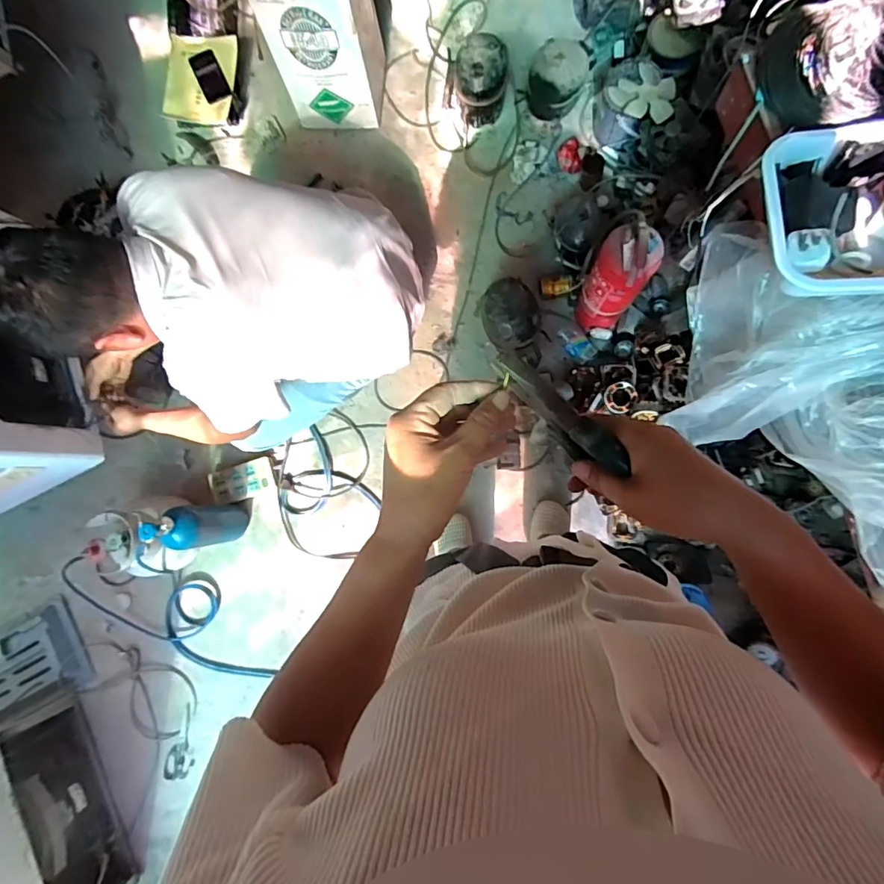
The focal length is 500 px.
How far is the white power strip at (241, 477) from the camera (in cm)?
145.1
